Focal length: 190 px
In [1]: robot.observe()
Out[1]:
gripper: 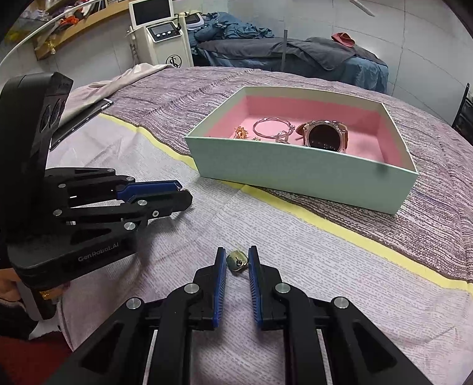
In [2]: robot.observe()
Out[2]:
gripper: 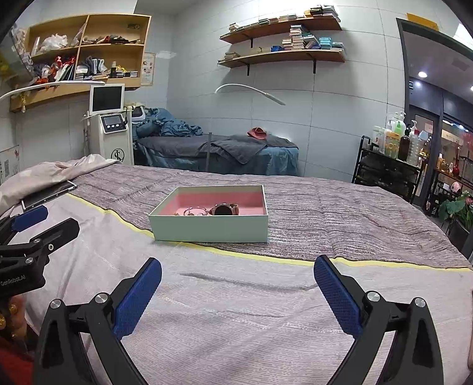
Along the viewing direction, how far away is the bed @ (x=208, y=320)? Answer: 156 mm.
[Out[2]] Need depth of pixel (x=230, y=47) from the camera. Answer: 1658 mm.
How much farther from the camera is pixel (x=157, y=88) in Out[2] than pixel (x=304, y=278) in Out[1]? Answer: 2390 mm.
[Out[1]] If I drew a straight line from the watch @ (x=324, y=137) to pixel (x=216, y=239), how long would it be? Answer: 144 mm.
